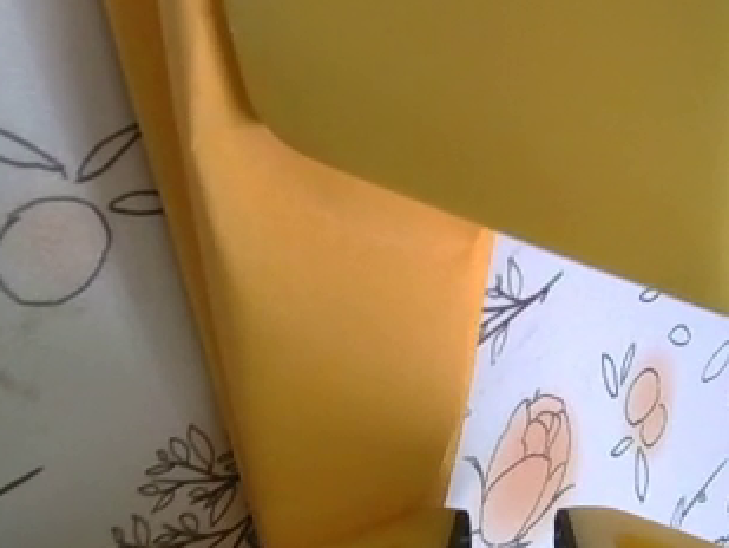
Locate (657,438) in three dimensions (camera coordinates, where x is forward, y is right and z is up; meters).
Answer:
(0.134, 0.043, -0.024)

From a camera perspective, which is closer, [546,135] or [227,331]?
[546,135]

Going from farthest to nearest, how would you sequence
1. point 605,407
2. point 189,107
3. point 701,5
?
point 605,407
point 189,107
point 701,5

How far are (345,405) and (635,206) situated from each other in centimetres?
3.7

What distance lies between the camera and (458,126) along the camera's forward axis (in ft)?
0.187

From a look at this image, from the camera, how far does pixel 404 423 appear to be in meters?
0.087

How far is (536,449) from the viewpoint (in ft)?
0.372

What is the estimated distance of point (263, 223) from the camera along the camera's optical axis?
72 mm

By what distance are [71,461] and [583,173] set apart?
0.044 metres

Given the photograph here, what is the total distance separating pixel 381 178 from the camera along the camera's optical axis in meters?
0.063

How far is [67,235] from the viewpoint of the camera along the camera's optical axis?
2.76 inches

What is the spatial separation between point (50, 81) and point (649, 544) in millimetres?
61

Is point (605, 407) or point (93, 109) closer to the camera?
point (93, 109)

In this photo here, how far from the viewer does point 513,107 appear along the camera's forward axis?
0.177 feet

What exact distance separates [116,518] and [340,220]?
2.9cm

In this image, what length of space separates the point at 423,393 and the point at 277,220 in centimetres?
2.4

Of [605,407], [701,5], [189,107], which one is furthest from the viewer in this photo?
[605,407]

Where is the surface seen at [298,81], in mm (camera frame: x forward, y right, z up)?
(62, -4, 13)

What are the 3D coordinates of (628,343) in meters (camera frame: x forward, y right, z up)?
(0.124, 0.036, -0.010)

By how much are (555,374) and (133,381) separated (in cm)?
5.6

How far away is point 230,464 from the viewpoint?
0.273ft

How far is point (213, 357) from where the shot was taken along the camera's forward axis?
79mm
